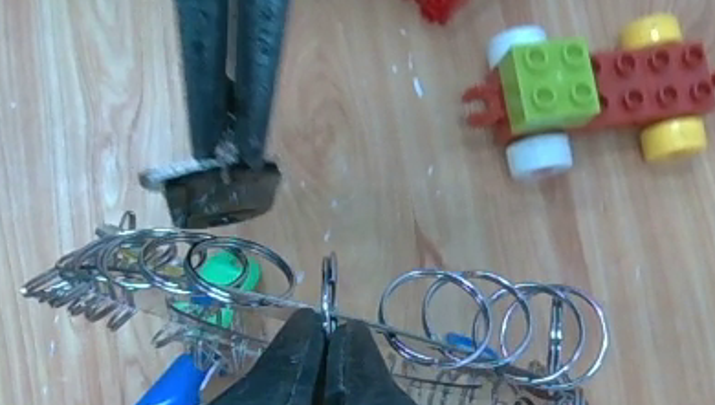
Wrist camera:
Please tell me the depth of the point at 22,129 as seen from the camera. Roughly is fine.
33cm
Is the separation between the point at 503,63 and the camera under 42cm? True or false?
true
From the viewpoint of this shot, is the point at 589,343 under 22cm away? True or false?
false
Give the depth of the point at 466,226 relative to the camera. Roughly is fine.
35cm
